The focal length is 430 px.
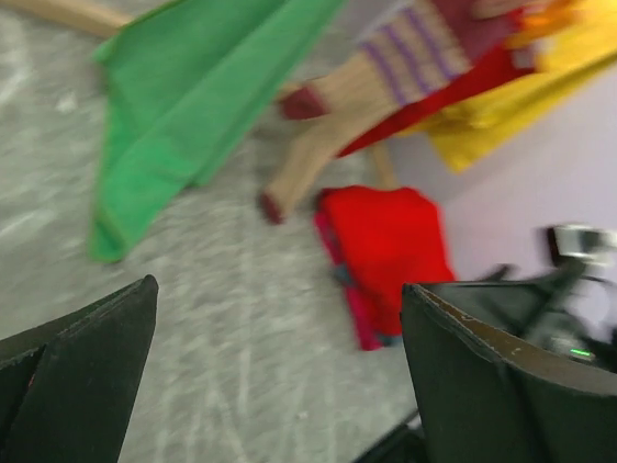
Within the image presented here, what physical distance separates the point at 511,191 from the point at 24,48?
27.91 inches

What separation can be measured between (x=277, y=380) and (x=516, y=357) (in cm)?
39.6

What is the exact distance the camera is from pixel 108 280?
1.164ft

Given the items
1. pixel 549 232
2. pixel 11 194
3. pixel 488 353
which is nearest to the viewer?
pixel 488 353

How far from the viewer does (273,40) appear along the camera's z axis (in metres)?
0.317

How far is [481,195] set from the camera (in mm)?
773

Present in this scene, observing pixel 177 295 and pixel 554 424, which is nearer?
pixel 554 424

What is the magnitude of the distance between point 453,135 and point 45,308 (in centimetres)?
51.9

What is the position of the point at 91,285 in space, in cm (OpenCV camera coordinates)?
(-17.7, 4.4, 34.3)

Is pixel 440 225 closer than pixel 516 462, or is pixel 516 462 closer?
pixel 516 462

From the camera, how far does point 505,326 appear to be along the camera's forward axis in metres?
0.356

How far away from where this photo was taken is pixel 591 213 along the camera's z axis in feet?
2.203

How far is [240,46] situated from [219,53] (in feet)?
0.125

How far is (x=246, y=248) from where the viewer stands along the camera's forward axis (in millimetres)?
484

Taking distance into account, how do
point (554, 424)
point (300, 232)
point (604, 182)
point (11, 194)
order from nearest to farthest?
point (554, 424) < point (11, 194) < point (300, 232) < point (604, 182)

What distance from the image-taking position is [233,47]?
1.147ft

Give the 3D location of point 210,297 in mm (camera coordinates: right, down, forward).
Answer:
(-98, 66, 424)

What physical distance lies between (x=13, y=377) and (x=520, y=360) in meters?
0.093

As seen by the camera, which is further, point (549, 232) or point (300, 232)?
point (300, 232)

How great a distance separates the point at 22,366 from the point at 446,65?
0.366 meters

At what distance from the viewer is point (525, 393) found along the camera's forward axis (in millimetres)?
69

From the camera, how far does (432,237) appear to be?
0.732m

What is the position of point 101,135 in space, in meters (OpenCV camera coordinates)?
(-0.195, -0.090, 0.398)
